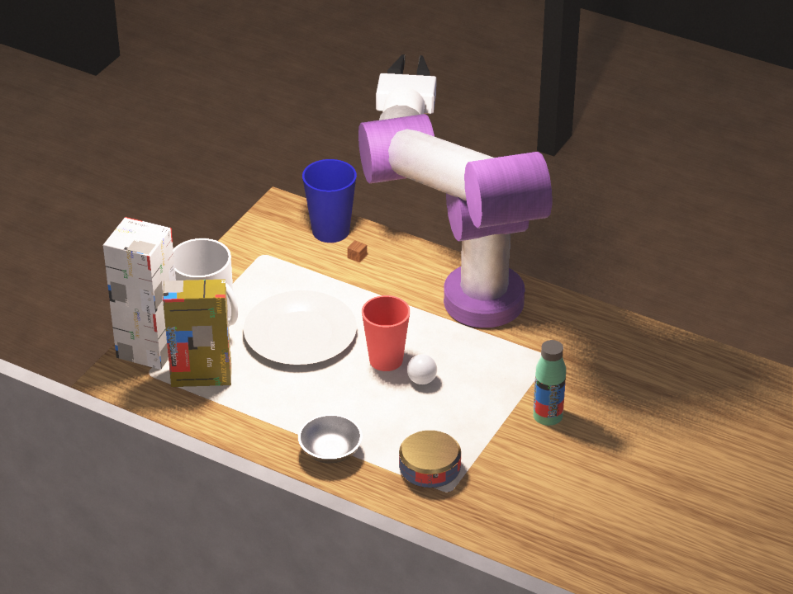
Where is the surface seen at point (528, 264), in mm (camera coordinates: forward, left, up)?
(4334, -277, 69)

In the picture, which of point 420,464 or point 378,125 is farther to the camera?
point 378,125

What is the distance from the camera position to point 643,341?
3029 mm

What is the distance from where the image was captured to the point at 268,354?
9.805 feet

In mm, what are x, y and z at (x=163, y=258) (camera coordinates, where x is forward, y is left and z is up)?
(2895, 327, 54)

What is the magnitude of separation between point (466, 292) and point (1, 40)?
89.27 inches

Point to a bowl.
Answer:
(330, 438)

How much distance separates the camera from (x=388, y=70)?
326.3 cm

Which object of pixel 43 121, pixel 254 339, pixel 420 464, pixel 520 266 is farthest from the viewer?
pixel 43 121

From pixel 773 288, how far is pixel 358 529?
213.0 cm

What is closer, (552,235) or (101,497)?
(101,497)

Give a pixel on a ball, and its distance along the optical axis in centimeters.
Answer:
(422,369), 292.9 centimeters

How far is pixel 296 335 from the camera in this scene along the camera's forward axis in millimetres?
3034

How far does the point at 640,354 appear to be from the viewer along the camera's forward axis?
3.008m

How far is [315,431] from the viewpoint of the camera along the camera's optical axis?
286.8cm

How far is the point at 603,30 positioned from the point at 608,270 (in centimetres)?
92.1

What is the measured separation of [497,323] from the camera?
9.994 feet

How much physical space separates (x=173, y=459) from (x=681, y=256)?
212.6 cm

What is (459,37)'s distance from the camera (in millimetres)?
4999
